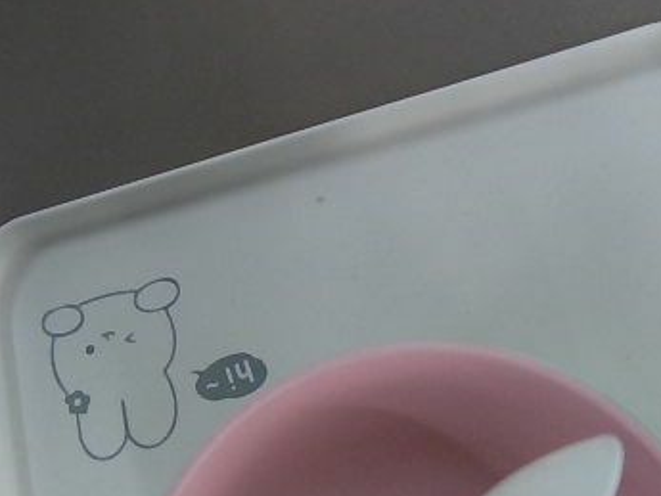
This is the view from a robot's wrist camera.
Which of the two, the point at (14, 194) or the point at (625, 454), is further from the camera?
Answer:
The point at (14, 194).
The point at (353, 81) — depth in cm? No need to be exact. Say it as you would aloud.
Answer:
Thirty-three centimetres.
The point at (625, 454) is how far from the point at (414, 20) in cm? No need to be exact. Say it as you would aloud.
Answer:
Nineteen centimetres.
Estimate the distance from the camera to the point at (240, 290). Report lengths in cm. No need to be exact. Say it as you would aloud.
Answer:
Thirty-three centimetres.
